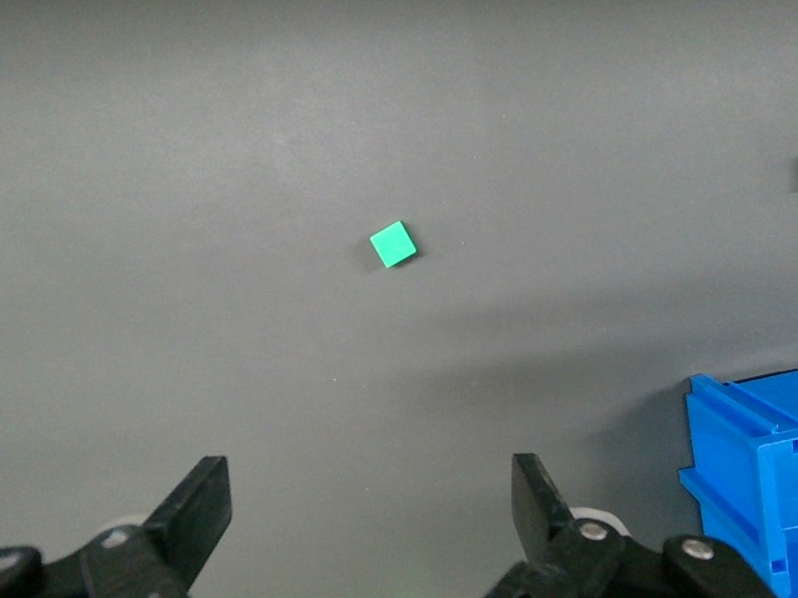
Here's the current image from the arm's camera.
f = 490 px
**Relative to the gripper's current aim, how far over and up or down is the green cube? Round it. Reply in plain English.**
About 0 centimeters to the right and 9 centimeters up.

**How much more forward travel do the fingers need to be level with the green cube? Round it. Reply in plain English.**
35 centimeters more.

